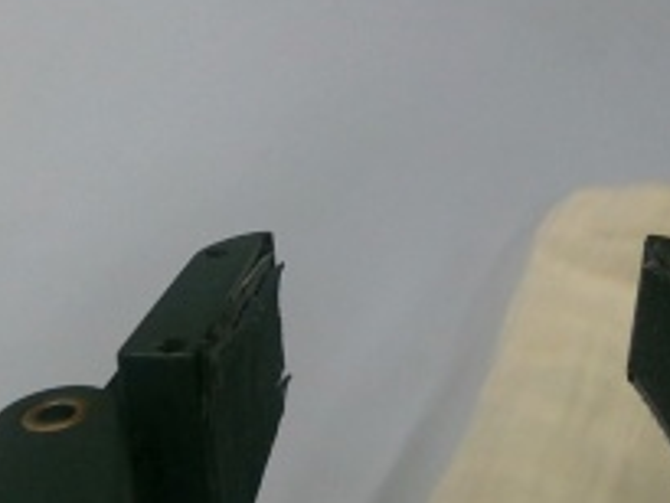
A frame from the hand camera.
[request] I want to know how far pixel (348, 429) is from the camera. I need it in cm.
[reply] 16.2 cm
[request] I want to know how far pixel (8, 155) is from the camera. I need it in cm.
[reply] 23.0 cm
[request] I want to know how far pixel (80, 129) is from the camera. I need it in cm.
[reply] 23.5 cm
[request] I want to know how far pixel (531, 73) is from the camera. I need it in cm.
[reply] 23.1 cm
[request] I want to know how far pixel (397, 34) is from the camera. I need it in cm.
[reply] 25.0 cm
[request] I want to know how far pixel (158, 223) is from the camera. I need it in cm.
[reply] 20.7 cm
